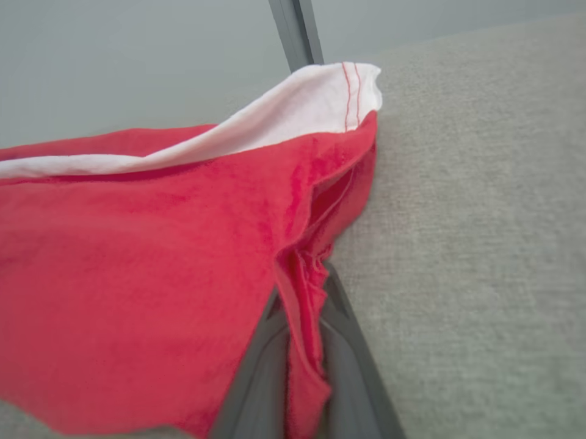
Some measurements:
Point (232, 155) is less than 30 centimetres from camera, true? yes
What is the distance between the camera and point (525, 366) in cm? 6.8 centimetres
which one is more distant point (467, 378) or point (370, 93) point (370, 93)
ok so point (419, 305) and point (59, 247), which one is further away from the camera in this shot point (59, 247)
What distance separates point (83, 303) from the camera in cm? 10.9 centimetres
